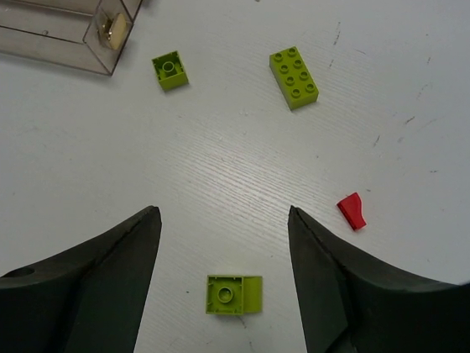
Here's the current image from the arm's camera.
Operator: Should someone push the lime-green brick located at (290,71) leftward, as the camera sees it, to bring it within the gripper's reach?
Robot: Yes.
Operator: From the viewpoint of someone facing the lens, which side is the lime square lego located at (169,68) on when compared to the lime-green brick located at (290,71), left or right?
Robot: Right.
